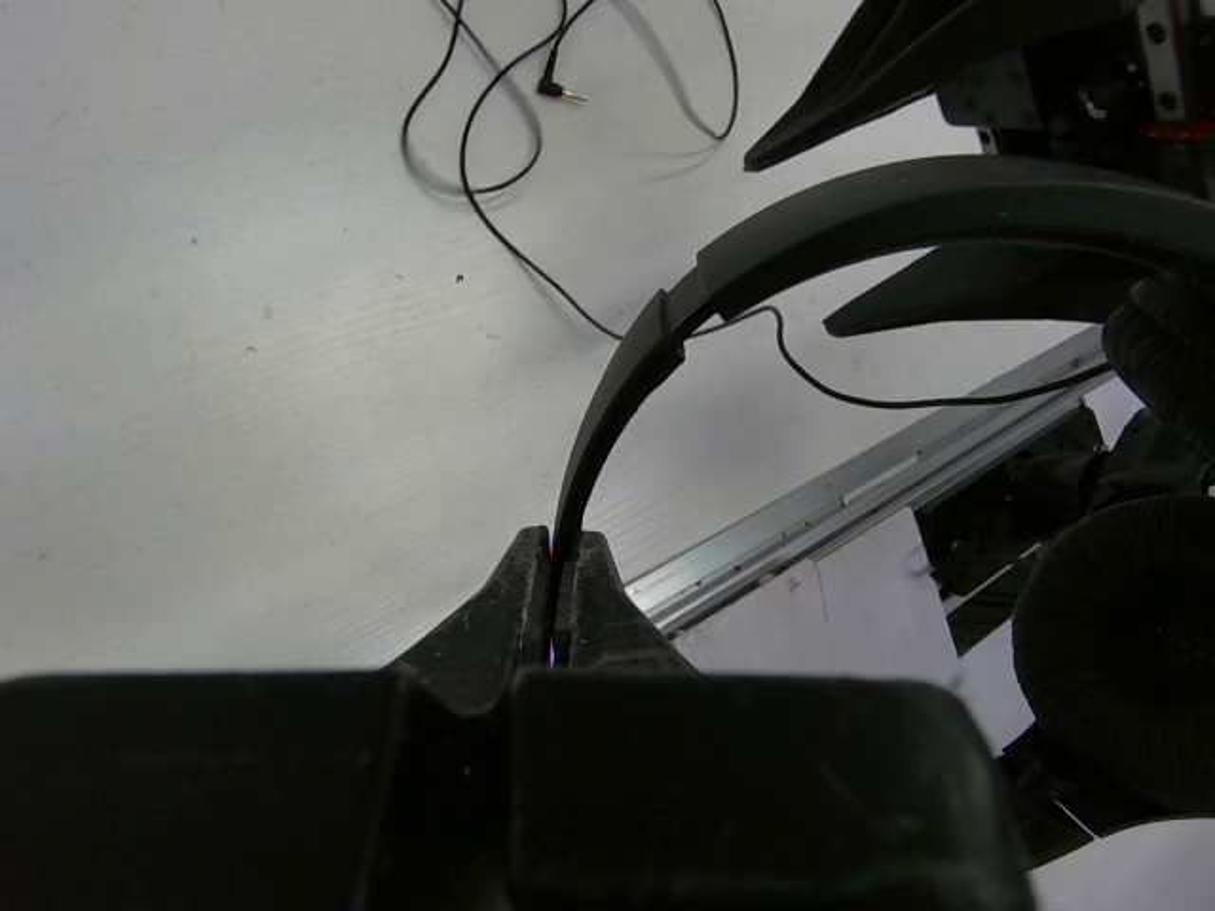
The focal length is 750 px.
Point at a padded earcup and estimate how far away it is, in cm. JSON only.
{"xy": [1115, 606], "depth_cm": 16.6}
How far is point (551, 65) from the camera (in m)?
0.420
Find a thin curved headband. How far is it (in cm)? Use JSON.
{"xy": [921, 204], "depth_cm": 9.3}
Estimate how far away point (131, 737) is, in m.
0.033
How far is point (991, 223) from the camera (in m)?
0.092
